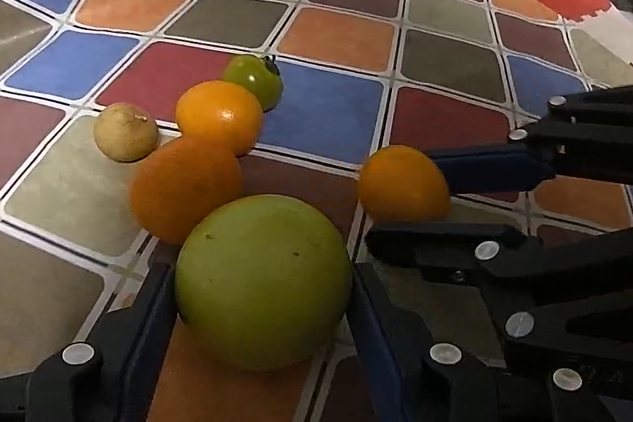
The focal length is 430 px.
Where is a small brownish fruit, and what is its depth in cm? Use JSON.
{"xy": [124, 132], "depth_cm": 17.3}
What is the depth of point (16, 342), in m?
0.126
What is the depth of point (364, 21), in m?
0.284
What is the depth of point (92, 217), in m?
0.165
